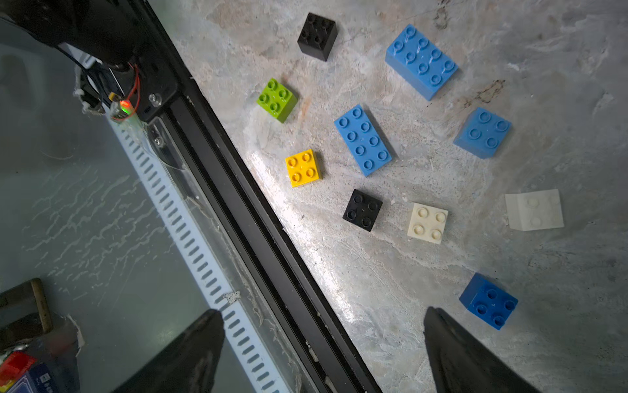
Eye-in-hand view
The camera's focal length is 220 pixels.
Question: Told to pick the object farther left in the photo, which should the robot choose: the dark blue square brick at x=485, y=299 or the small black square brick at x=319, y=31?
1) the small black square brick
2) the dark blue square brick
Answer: 1

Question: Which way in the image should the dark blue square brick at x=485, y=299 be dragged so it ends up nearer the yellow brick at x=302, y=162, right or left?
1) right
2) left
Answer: 2

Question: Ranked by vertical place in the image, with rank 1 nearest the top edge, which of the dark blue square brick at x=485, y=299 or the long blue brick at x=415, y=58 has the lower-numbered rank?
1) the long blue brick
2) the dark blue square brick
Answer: 1

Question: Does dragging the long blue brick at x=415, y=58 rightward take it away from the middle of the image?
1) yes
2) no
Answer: 1

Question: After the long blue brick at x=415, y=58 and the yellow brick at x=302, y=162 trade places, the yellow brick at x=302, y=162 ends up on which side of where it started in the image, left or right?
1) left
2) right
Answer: 2

